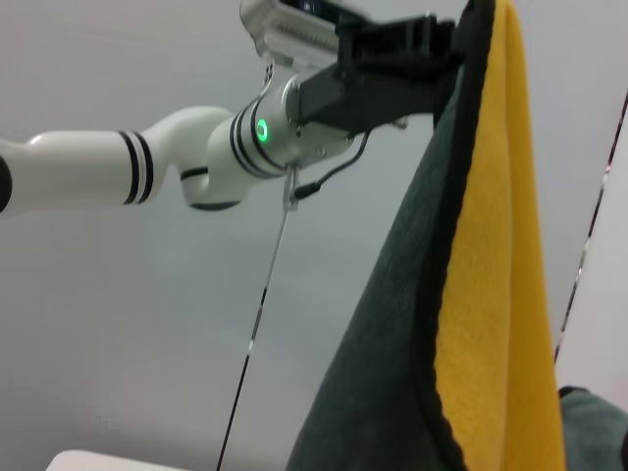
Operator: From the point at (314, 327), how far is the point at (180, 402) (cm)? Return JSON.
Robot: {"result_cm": 19.4}
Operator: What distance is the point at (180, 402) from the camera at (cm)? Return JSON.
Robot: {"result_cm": 75.7}
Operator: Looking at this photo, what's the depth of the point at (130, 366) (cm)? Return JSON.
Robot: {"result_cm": 74.4}
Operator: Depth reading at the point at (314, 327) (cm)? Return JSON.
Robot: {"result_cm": 76.8}
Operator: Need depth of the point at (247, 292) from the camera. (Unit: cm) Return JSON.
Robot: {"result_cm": 75.2}
